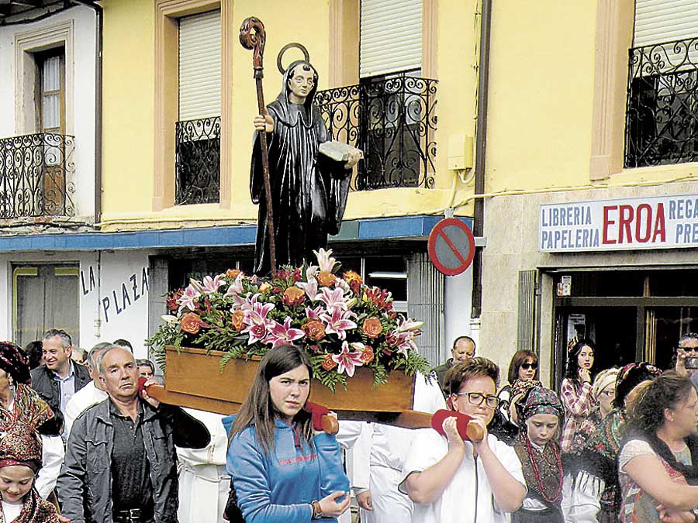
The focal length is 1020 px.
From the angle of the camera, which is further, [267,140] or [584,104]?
[584,104]

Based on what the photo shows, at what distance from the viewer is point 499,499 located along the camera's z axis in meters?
4.34

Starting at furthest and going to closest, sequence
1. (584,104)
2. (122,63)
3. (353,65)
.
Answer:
1. (122,63)
2. (353,65)
3. (584,104)

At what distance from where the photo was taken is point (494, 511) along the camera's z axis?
4.39 meters

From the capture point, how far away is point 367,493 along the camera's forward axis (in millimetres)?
4972

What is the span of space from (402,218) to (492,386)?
238 inches

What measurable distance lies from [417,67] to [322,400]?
292 inches

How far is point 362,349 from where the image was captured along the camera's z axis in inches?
173

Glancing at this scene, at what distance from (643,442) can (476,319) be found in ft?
20.3

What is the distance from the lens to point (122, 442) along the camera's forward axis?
497cm

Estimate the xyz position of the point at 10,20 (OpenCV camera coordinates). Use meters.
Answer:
(-5.20, -3.71, 15.50)

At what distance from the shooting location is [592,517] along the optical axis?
511cm

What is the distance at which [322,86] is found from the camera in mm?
11973

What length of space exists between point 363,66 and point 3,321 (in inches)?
302

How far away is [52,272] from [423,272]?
22.5ft

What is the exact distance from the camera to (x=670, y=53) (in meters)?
9.43

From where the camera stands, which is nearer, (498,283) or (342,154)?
(342,154)

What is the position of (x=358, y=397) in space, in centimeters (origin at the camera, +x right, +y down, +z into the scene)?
(4, 59, 445)

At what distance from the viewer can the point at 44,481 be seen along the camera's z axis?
219 inches

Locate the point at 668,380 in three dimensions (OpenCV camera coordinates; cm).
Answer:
(139, 52, 451)

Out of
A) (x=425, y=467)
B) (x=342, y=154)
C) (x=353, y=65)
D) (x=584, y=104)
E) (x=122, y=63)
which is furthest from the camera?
(x=122, y=63)

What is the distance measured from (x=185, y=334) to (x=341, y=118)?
7.11 m
